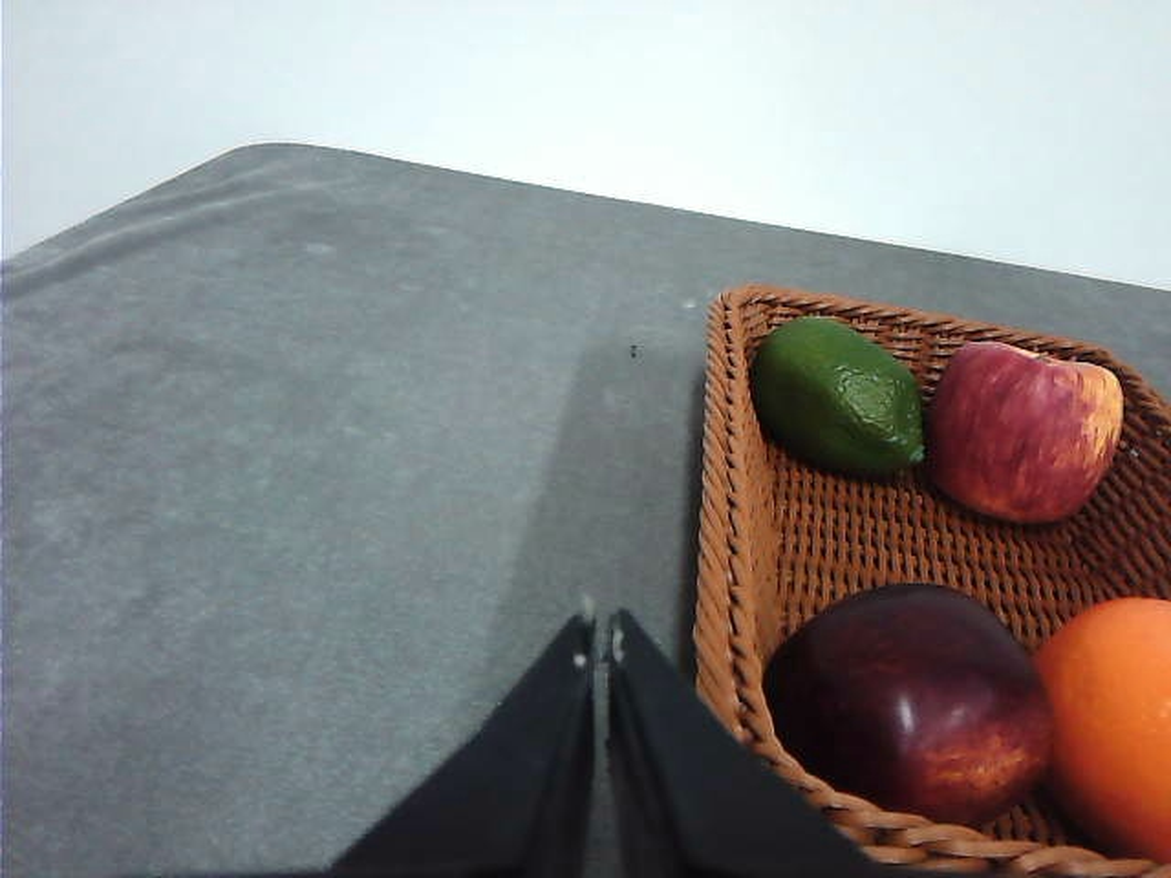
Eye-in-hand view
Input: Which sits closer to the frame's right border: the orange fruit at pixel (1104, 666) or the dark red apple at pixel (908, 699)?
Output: The orange fruit
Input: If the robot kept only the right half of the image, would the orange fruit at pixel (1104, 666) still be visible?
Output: Yes
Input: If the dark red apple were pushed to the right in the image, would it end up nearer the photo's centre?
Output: No
